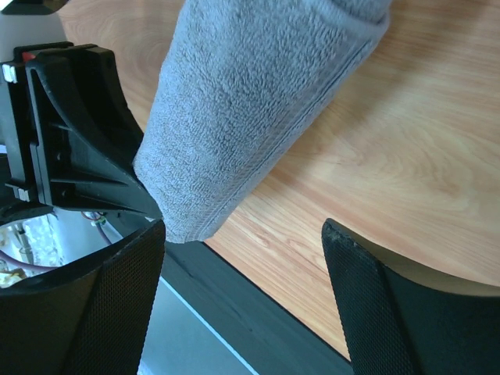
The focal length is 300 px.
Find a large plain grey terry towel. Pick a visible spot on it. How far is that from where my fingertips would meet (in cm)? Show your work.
Where the fingertips would meet: pixel (244, 227), depth ≈ 14.9 cm
Large plain grey terry towel: pixel (252, 68), depth ≈ 12.3 cm
Forward = object depth - fingertip depth = 12.3 - 14.9 = -2.6 cm
Right of the fingertips ≈ 0.4 cm
Down from the fingertips ≈ -6.8 cm
Distance = √(forward² + right² + down²) = √((-2.6)² + 0.4² + (-6.8)²) = 7.3 cm
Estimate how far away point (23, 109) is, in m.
0.183
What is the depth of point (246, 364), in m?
0.356
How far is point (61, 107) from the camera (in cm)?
17.6
